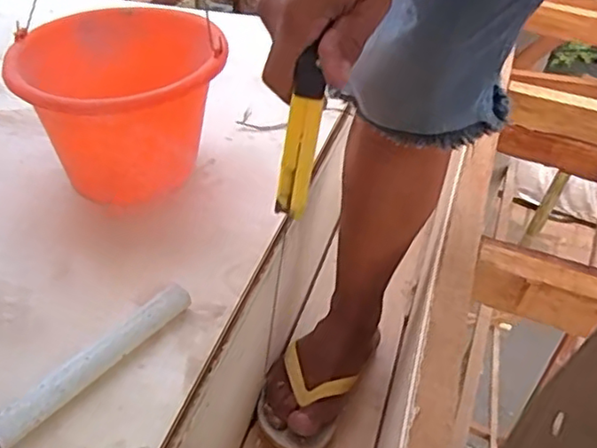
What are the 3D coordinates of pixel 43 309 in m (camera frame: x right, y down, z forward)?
(-0.248, 0.083, 0.561)

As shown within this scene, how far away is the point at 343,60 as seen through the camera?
0.34 meters

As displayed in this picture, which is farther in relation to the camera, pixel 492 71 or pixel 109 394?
pixel 492 71

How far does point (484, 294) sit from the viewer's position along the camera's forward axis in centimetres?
70.4

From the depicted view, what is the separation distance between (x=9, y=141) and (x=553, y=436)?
739 mm

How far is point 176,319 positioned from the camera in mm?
541

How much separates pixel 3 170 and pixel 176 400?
1.376 feet

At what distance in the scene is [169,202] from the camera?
0.68 metres

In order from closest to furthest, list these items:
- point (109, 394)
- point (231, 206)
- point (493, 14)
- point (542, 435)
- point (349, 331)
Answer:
point (542, 435)
point (109, 394)
point (493, 14)
point (231, 206)
point (349, 331)

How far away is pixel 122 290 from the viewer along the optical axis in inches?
22.73

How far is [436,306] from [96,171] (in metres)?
0.39

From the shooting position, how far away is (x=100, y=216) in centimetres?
65.9

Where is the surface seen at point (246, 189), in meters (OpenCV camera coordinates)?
(-0.065, -0.041, 0.710)

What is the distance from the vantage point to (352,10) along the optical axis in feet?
1.14

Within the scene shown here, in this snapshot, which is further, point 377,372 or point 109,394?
point 377,372

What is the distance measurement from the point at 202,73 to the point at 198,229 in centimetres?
16.5

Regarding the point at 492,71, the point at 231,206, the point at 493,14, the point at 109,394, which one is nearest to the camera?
the point at 109,394

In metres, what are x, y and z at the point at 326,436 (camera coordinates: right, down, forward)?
(0.028, 0.252, 0.742)

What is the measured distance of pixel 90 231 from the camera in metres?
0.64

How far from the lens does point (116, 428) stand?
459mm

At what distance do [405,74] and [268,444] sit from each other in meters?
0.46

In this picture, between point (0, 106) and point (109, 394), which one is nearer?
point (109, 394)

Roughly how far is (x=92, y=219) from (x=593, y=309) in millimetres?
543
